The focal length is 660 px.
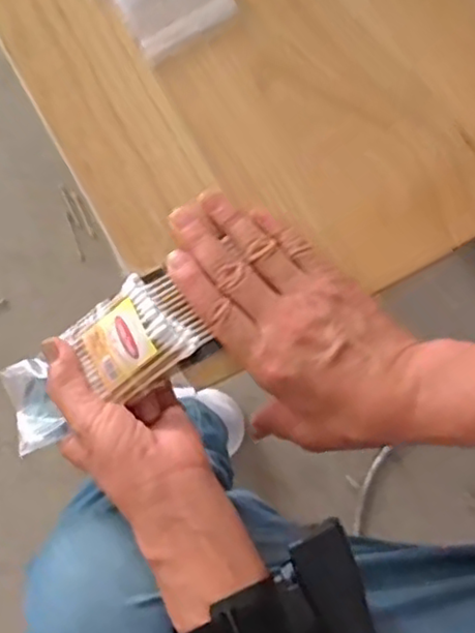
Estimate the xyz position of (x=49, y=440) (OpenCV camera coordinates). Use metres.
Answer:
(-0.119, 0.078, 0.413)

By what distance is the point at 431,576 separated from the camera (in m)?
0.417

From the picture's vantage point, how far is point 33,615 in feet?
1.279

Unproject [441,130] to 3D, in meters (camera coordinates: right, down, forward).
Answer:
(0.128, -0.119, 0.429)

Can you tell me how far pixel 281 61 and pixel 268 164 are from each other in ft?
0.240

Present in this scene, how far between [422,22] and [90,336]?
0.297 m

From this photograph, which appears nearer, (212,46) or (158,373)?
(158,373)

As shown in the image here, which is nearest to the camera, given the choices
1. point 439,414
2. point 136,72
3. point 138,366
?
point 439,414

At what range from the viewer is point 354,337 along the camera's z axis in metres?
0.375

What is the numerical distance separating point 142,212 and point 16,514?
0.627 metres

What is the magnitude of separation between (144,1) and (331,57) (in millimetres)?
129

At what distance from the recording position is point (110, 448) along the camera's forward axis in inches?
14.56

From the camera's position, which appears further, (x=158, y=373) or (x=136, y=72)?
(x=136, y=72)

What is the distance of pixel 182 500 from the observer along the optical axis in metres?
0.365

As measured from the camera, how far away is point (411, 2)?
1.438 feet

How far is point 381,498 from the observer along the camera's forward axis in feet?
2.969

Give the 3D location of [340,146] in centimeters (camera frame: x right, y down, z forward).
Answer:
(6.6, -11.0, 42.9)

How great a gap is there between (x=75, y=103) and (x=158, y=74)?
59mm

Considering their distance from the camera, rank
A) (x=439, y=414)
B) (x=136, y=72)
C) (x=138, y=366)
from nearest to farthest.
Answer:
(x=439, y=414) < (x=138, y=366) < (x=136, y=72)

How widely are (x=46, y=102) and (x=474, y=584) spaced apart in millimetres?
400

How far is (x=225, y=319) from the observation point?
38.8 cm

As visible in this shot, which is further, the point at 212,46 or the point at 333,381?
the point at 212,46

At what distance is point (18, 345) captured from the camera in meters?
0.906
